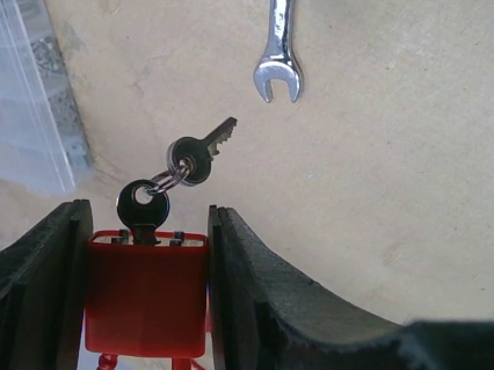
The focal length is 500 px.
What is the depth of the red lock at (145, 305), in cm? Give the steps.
Physical span ~ 3.0 cm
Edge pixels: (143, 356), (148, 245)
Apparent span = sqrt((148 - 143)**2 + (356 - 245)**2) = 111 px
Depth = focal length * physical span / apparent span = 500 * 3.0 / 111 = 13.5 cm
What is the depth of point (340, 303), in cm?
8.0
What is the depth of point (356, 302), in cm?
37.8
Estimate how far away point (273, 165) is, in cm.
36.7
